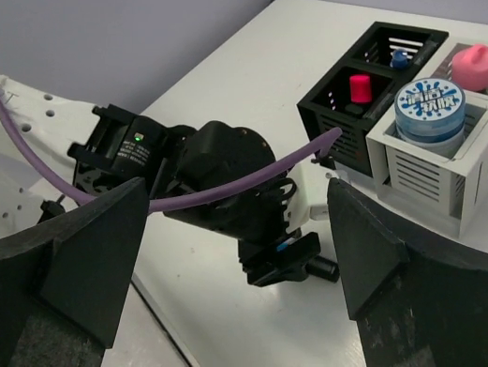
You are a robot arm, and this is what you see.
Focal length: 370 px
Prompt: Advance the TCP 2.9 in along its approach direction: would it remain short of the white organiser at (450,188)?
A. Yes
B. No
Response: A

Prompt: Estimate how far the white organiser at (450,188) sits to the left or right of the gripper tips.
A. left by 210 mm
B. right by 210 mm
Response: B

